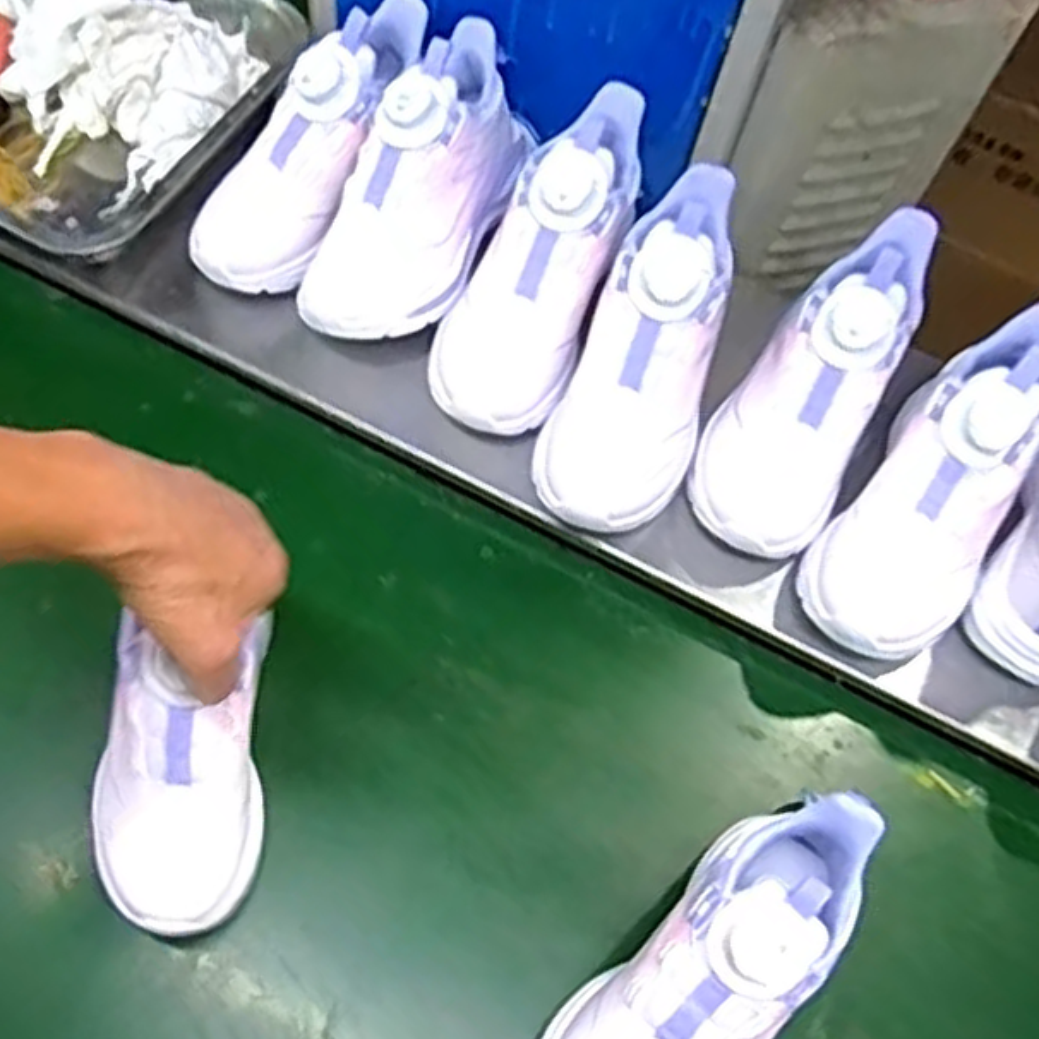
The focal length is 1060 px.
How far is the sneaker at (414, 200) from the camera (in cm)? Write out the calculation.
Opposite edges: (490, 23), (341, 341)
Real size parallel to the image plane ≈ 21.6 cm
Size in pixels = √((490 − 341)² + (341 − 23)²) = 351 px
Depth = focal length × real size / size in pixels = 1060 × 21.6 / 351 = 65.2 cm
